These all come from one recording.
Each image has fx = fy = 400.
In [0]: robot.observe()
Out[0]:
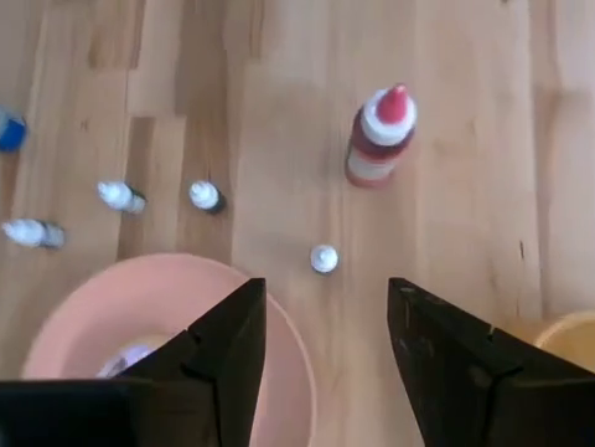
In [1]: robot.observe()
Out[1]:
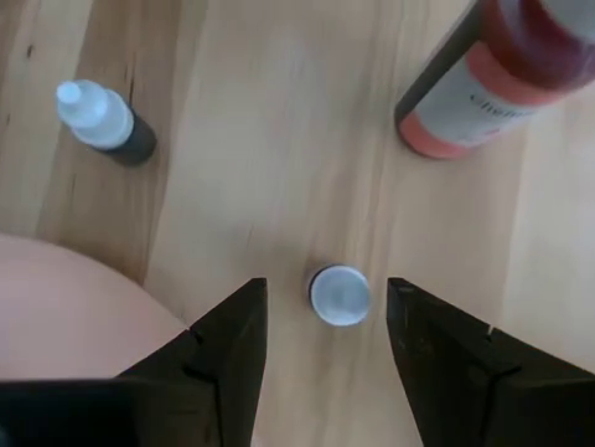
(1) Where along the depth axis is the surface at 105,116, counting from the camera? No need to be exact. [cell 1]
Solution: About 4 inches
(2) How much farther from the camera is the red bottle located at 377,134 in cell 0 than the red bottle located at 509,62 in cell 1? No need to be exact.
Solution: 5 inches
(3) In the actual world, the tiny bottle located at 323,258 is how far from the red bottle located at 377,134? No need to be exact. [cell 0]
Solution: About 3 inches
